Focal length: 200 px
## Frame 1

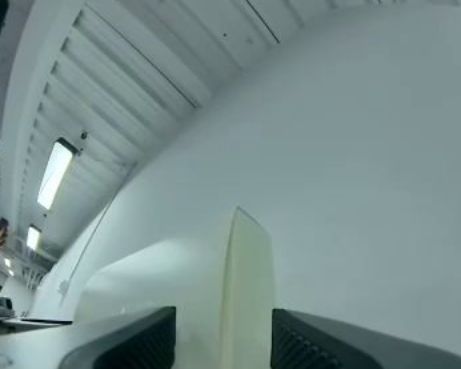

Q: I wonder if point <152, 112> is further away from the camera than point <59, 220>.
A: No.
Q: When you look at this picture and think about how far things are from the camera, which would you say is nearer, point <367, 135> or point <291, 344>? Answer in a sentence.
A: Point <291, 344> is nearer.
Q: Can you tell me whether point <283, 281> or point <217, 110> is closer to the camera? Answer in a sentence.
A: It looks like point <283, 281> is nearer.
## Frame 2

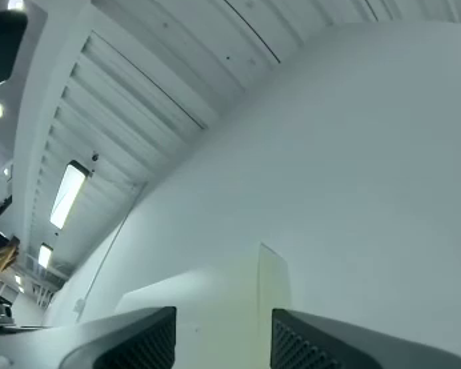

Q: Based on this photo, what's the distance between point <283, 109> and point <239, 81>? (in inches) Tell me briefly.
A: Best guess: 32.9 inches.
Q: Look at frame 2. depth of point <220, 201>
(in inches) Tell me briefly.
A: 21.3 inches, roughly.
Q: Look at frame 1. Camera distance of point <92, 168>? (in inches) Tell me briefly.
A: Roughly 75.7 inches.
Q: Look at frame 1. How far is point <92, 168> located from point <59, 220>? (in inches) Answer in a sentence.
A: I get 64.2 inches.
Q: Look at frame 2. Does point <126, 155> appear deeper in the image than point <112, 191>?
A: No.
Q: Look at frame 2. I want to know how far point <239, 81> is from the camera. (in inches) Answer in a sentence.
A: The depth is 53.3 inches.
